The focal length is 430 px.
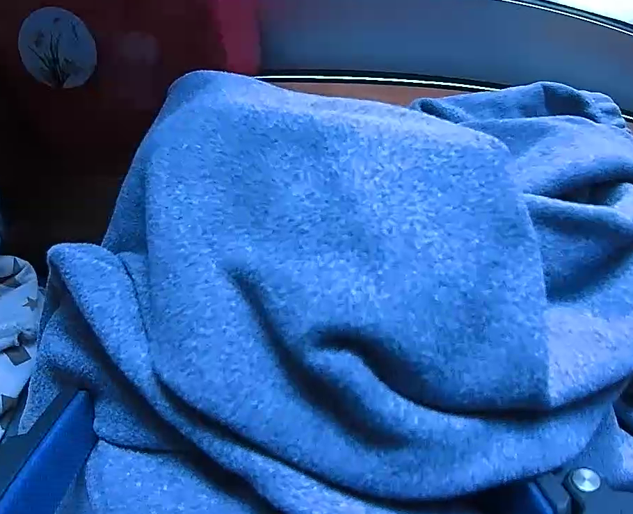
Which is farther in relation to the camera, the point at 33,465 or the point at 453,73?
the point at 453,73

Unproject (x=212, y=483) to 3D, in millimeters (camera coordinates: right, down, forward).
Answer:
(-21, 49, 82)

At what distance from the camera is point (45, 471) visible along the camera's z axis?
0.220 feet

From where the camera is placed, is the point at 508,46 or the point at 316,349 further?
the point at 508,46

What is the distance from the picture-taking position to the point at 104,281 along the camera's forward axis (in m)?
0.09

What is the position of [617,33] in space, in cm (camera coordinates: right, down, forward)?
(21.5, -15.2, 21.5)

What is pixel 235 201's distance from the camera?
0.08m

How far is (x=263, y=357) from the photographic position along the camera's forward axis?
74 mm

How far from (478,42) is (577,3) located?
9.7cm

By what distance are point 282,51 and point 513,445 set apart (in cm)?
26.3

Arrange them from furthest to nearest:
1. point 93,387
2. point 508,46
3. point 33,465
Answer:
point 508,46, point 93,387, point 33,465

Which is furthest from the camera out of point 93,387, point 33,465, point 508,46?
point 508,46

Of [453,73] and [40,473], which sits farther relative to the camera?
[453,73]

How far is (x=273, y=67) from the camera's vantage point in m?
0.27

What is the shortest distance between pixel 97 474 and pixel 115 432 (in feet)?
0.04

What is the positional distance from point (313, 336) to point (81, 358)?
0.06 meters

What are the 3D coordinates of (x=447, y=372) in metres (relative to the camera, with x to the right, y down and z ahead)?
(0.022, 0.019, 0.067)

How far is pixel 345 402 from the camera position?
69mm

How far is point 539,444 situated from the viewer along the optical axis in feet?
0.22

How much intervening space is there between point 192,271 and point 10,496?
0.06m

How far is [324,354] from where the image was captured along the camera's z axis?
70 mm

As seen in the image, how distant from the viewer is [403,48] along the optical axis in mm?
252
